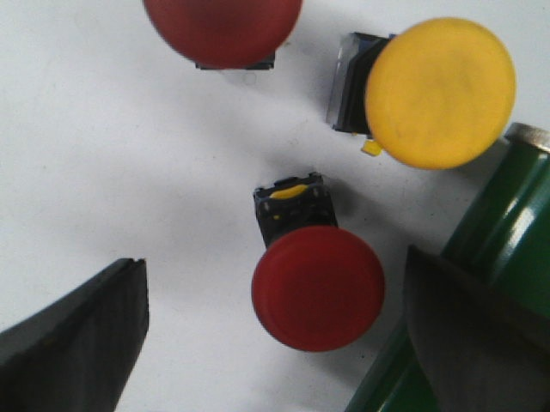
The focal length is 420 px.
I need the width of the red button at (318, 282). (in cm) 3.8 centimetres
With the gripper opened to 2.1 centimetres, will the yellow button at (440, 96) fit between the fingers? (yes/no) no
Depth to the yellow button at (440, 96), please. (in cm) 10.8 centimetres
